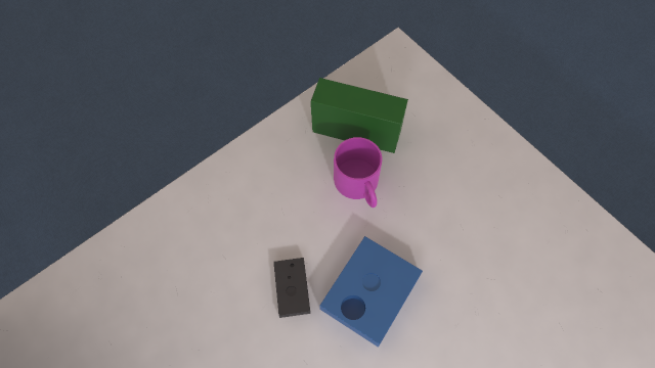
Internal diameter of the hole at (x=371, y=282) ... 3.0 cm
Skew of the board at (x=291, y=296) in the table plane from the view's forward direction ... 7°
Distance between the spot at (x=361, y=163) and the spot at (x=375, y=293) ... 24.7 cm
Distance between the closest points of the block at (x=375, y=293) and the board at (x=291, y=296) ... 1.6 cm
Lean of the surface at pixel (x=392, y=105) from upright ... 90°
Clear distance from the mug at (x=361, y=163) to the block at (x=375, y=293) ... 5.1 cm
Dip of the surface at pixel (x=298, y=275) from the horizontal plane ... 0°
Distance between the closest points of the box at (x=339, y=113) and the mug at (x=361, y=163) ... 2.9 cm
